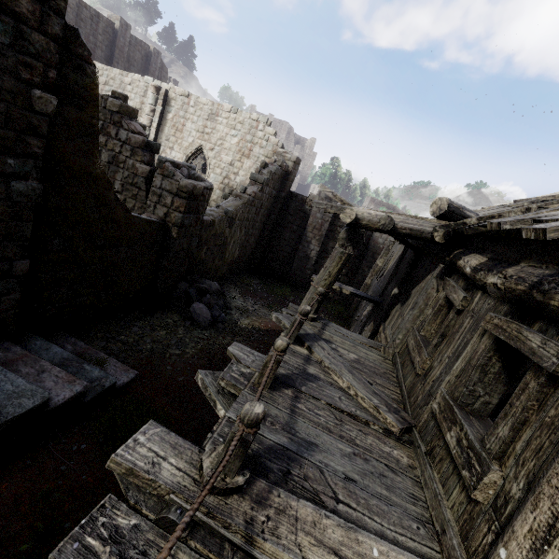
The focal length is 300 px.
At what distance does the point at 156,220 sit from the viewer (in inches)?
348

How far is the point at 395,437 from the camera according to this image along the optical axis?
4004 millimetres

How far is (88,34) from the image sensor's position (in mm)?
22930

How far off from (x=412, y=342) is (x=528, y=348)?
316 centimetres

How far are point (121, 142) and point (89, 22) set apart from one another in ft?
73.0

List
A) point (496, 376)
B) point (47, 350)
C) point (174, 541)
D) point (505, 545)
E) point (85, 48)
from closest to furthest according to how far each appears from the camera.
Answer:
point (174, 541)
point (505, 545)
point (496, 376)
point (85, 48)
point (47, 350)

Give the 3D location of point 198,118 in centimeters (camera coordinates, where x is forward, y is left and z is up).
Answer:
(1886, 520, 1031)

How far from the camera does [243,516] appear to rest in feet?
7.86

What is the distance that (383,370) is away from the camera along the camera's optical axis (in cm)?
582

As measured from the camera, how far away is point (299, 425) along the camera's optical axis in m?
3.64

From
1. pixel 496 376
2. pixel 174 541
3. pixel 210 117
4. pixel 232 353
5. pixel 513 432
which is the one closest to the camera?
pixel 174 541

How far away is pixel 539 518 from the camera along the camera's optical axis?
192 cm

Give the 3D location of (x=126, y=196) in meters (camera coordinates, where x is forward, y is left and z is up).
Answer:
(10.03, 5.19, 2.83)

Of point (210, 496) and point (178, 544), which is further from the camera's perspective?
point (210, 496)

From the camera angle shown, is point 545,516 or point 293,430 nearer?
point 545,516

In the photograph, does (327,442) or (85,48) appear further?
(85,48)

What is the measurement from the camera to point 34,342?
20.2 ft

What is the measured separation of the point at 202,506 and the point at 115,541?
23.7 inches

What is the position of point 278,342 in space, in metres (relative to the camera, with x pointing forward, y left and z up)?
(3.88, 0.01, -0.81)

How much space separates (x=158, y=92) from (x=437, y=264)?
20164 mm

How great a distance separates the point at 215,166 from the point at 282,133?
65.9 m

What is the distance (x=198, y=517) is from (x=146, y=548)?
379 millimetres

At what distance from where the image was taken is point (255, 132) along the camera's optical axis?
18.0m
